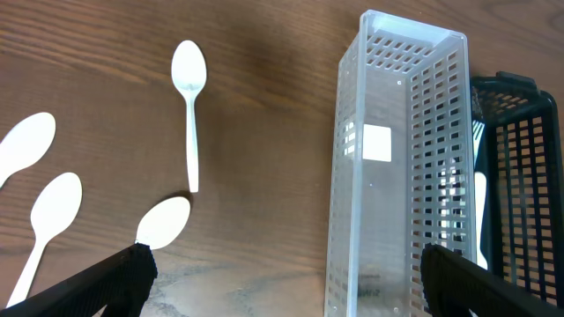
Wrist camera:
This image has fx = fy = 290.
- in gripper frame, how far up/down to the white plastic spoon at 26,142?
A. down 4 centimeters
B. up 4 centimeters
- A
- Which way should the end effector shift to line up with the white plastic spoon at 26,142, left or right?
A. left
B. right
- A
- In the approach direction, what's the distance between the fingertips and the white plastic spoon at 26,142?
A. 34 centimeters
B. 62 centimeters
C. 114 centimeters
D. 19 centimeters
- D
